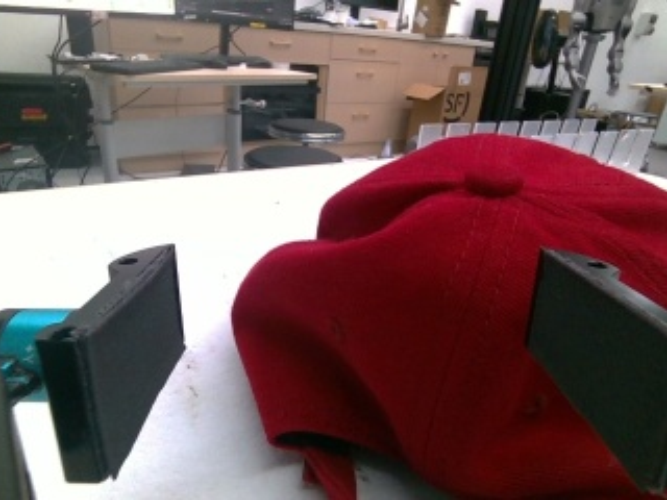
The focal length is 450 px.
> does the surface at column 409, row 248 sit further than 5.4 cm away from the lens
yes
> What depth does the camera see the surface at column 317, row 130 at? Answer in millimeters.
1856 mm
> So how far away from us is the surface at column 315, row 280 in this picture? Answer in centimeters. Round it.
14 cm
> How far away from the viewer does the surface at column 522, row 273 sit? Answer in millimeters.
113 mm
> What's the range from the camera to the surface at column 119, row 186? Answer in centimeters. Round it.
40 cm
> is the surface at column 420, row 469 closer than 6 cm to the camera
no
